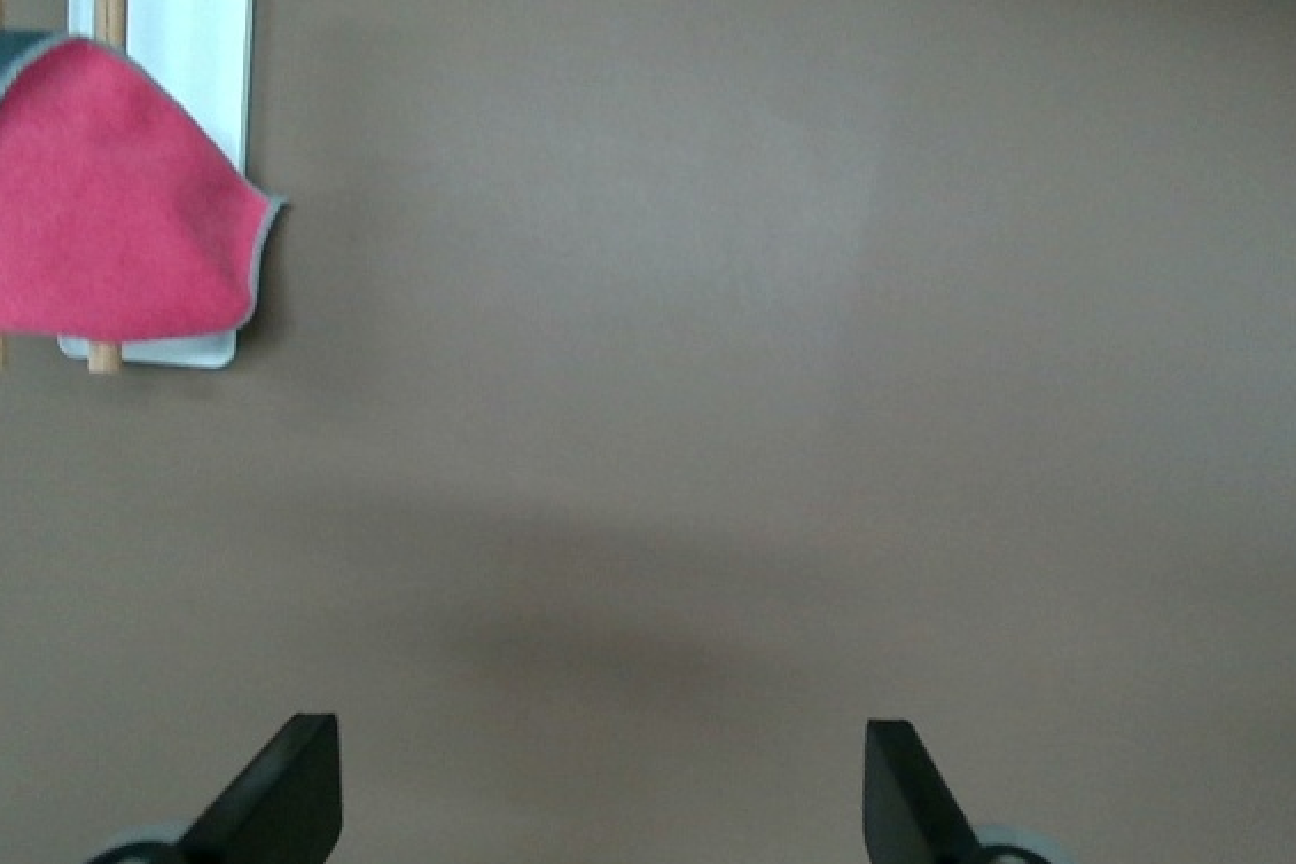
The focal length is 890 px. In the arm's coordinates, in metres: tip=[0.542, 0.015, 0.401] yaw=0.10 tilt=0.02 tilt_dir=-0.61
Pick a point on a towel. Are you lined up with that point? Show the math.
Towel: at (92, 214)
Going straight down, the gripper lands at: (637, 428)
Error right in the picture ≈ -0.267 m
Error up in the picture ≈ 0.129 m
Picture right, in the arm's axes = (cos(yaw), sin(yaw)) = (cos(0.10), sin(0.10)) = (0.995, 0.100)
Picture up, in the arm's axes = (-sin(yaw), cos(yaw)) = (-0.100, 0.995)
Move = error right · picture right + error up · picture up = -0.267 · (0.995, 0.100) + 0.129 · (-0.100, 0.995) = (-0.279, 0.102) m
New position = tip + move = (0.542, 0.015) + (-0.279, 0.102) = (0.263, 0.117) m
Length of the move = √((-0.279)² + 0.102²) = 0.297 m
Lined up (within 0.02 m)? 0.297 ≥ 0.02, so no
